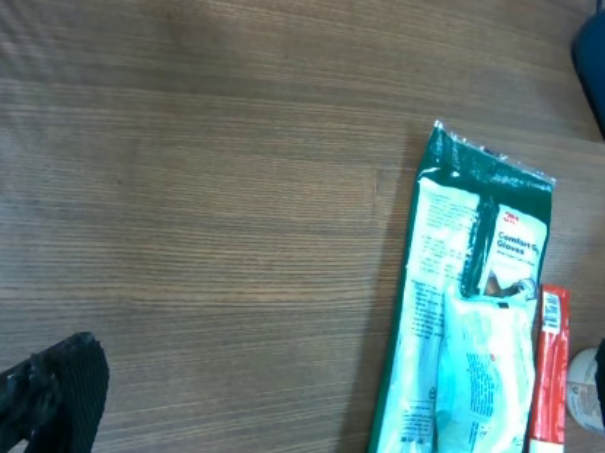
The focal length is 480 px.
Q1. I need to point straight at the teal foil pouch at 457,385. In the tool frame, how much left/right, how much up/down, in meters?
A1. Aligning the claw with the teal foil pouch at 457,385 in the gripper's own frame takes 0.069 m right and 0.183 m down.

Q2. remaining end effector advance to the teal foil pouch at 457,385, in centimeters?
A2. Approx. 15.6 cm.

